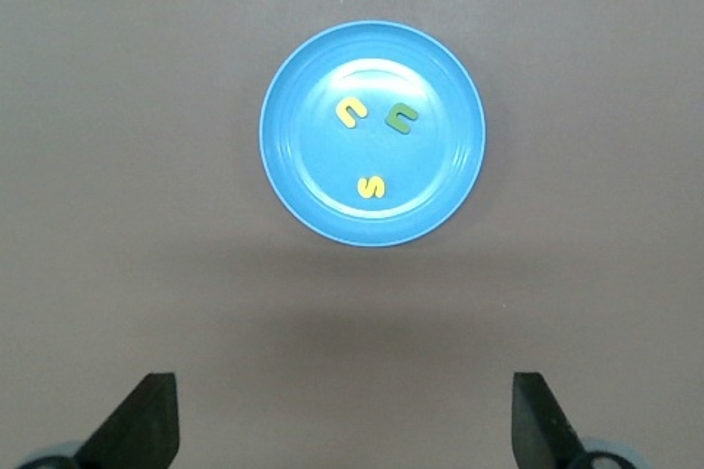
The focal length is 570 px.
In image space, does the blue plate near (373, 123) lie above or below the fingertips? Above.
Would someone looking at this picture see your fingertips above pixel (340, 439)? Yes.
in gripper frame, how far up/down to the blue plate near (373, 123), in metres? Up by 0.07 metres.
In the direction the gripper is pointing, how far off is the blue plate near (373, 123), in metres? 0.36 metres.
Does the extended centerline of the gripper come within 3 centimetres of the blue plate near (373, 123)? No.
